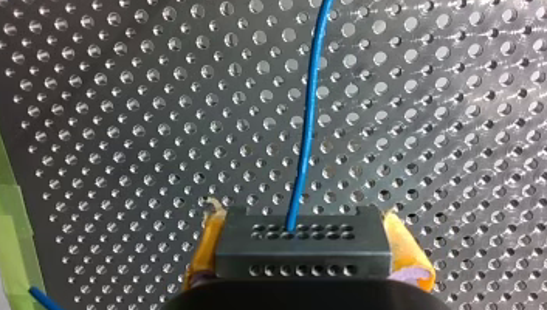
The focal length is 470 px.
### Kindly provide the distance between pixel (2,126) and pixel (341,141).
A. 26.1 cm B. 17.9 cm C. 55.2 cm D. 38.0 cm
A

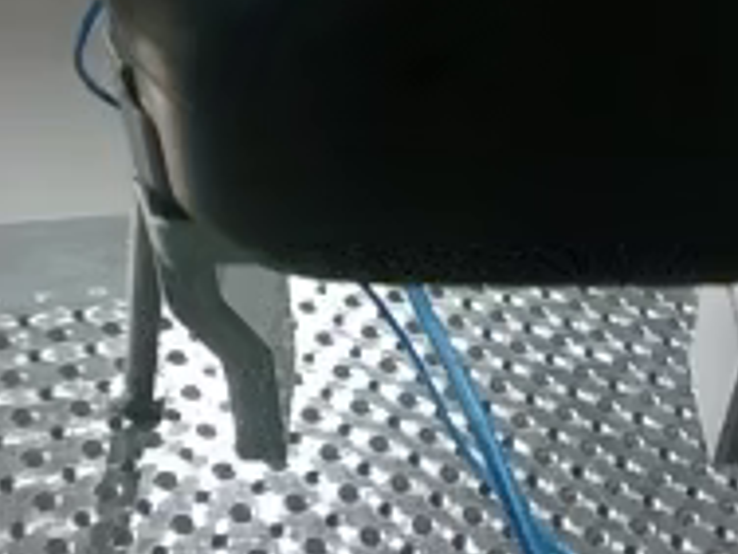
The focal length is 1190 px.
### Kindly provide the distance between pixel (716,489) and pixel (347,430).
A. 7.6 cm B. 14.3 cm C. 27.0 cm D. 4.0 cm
B

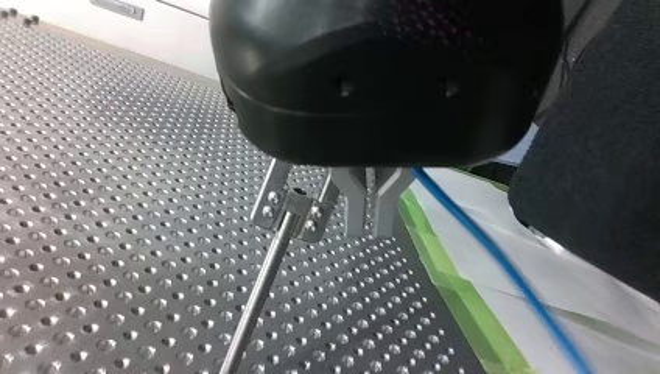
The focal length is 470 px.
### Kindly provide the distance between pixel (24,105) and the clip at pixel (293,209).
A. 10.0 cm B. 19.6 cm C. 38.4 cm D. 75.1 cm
C

